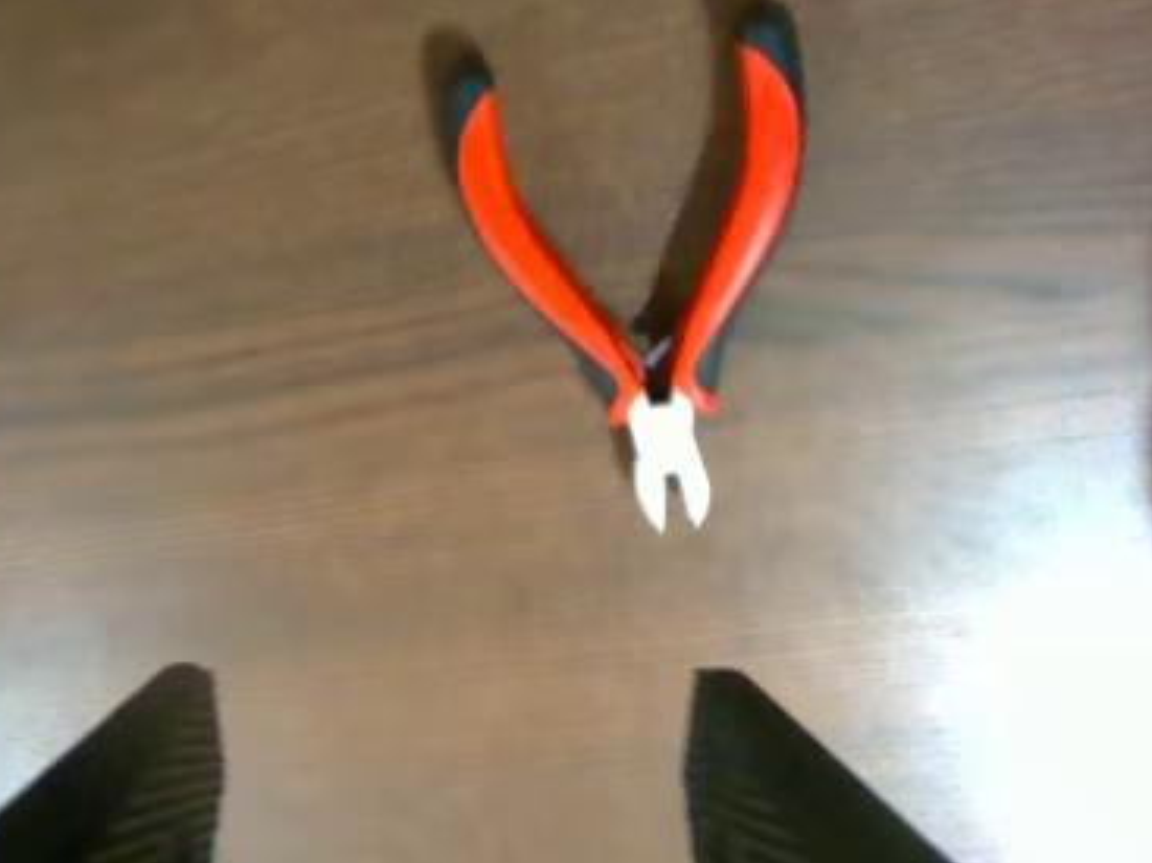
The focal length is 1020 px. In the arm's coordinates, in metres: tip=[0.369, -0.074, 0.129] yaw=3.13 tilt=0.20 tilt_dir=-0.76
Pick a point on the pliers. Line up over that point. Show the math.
Pliers: pixel (657, 390)
Where the gripper would land: (547, 323)
Error right in the image ≈ 0.025 m
Error up in the image ≈ -0.012 m
Image right, in the arm's axes = (cos(yaw), sin(yaw)) = (cos(3.13), sin(3.13)) = (-1.000, 0.012)
Image up, in the arm's axes = (-sin(yaw), cos(yaw)) = (-0.012, -1.000)
Move = error right * image right + error up * image up = 0.025 * (-1.000, 0.012) + (-0.012) * (-0.012, -1.000) = (-0.025, 0.012) m
Target = tip + move = (0.369, -0.074) + (-0.025, 0.012) = (0.344, -0.062) m
Distance to move = sqrt((-0.025)^2 + 0.012^2) = 0.028 m
Lined up before moving (within 0.02 m)? 0.028 >= 0.02, so no
